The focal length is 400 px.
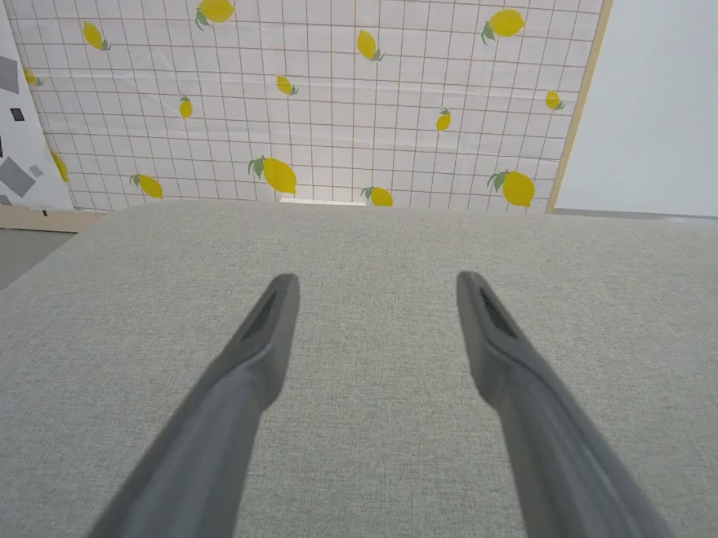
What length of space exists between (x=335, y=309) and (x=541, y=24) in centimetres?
81.3

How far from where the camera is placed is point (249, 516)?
0.623 ft

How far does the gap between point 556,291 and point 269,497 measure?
10.33 inches

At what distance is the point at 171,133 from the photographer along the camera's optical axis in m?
0.943

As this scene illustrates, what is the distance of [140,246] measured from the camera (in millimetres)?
395

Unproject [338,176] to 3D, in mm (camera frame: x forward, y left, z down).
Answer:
(984, 51, -232)

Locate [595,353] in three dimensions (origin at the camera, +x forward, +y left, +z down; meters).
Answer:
(0.269, -0.161, 0.058)

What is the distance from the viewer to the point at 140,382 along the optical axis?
24.9cm

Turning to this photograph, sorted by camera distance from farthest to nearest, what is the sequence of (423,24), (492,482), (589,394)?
(423,24)
(589,394)
(492,482)

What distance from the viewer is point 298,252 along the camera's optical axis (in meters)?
0.373

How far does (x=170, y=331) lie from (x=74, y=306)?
9.9cm

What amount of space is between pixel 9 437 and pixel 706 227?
0.687 m

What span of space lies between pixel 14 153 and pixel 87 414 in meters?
1.129

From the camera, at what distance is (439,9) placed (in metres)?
0.776

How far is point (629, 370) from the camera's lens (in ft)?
0.848

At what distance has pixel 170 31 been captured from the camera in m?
0.819

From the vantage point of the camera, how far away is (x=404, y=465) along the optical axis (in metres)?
0.209

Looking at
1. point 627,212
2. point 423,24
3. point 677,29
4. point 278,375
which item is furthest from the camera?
point 627,212

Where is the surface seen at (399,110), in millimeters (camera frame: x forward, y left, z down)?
(889, -91, -361)

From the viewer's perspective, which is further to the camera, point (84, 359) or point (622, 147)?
point (622, 147)

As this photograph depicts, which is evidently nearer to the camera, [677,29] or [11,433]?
[11,433]

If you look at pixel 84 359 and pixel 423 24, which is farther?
pixel 423 24

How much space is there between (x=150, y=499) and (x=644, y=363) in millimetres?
306
